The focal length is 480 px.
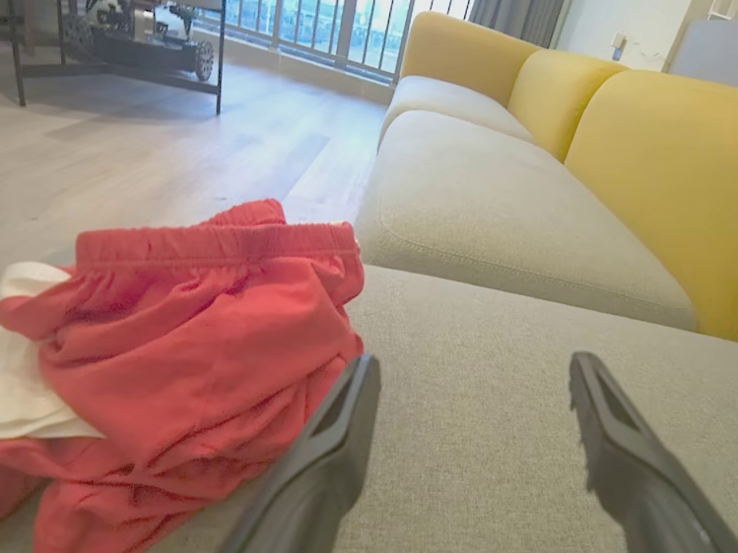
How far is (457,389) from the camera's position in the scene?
325 mm

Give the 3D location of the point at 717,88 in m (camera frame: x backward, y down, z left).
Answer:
(-0.961, -0.426, -0.759)

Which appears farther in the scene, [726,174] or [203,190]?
[203,190]

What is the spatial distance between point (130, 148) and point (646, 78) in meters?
1.611

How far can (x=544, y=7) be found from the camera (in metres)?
3.363

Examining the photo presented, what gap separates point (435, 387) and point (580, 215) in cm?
70.7

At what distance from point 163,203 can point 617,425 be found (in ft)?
4.967

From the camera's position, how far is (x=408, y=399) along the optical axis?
1.015 ft

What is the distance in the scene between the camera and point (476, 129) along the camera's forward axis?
1.442 meters

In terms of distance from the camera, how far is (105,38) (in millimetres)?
2605

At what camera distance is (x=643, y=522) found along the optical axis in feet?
0.203

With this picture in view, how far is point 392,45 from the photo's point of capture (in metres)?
3.836

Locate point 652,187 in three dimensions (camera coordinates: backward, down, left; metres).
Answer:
(-1.010, -0.210, -0.637)

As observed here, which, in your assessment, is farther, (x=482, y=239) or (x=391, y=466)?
(x=482, y=239)

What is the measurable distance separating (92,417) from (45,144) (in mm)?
1723

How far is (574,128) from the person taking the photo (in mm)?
1685

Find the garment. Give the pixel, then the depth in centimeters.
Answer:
(175, 365), 20.3 centimeters

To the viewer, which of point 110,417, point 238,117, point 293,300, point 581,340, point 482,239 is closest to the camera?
point 110,417
